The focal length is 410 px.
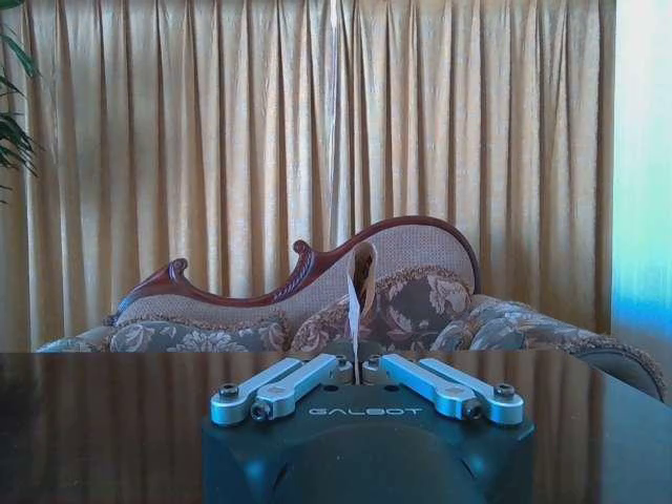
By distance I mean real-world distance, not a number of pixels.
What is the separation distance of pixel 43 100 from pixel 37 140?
0.231 metres

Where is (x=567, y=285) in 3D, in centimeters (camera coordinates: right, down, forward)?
(141.4, 18.2, 244.5)

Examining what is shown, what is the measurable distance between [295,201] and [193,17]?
120.4 cm

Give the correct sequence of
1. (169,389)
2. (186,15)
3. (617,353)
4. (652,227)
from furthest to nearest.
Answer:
(186,15) → (652,227) → (617,353) → (169,389)

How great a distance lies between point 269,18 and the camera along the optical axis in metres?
2.337

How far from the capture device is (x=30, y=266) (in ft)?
7.775

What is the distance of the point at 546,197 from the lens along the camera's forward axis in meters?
2.430

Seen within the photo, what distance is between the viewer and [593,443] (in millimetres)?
397

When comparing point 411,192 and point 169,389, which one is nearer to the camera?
point 169,389

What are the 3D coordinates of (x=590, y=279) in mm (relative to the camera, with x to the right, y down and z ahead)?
(1528, 148, 2404)

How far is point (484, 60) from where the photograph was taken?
7.841 feet

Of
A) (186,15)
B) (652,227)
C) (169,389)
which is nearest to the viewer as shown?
(169,389)

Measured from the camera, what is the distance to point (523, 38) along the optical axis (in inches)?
93.92

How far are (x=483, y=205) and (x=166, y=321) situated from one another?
183.8 centimetres

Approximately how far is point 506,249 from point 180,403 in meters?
2.297

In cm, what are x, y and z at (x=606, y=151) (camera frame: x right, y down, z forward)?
(159.2, -59.8, 235.9)

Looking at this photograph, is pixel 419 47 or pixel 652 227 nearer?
pixel 652 227

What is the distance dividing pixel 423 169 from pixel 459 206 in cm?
30.3

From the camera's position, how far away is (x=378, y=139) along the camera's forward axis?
7.849 ft

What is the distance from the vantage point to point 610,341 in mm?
1011

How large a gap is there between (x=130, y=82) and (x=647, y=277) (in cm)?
282.3

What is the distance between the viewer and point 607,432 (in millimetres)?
420

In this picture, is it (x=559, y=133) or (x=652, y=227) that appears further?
(x=559, y=133)
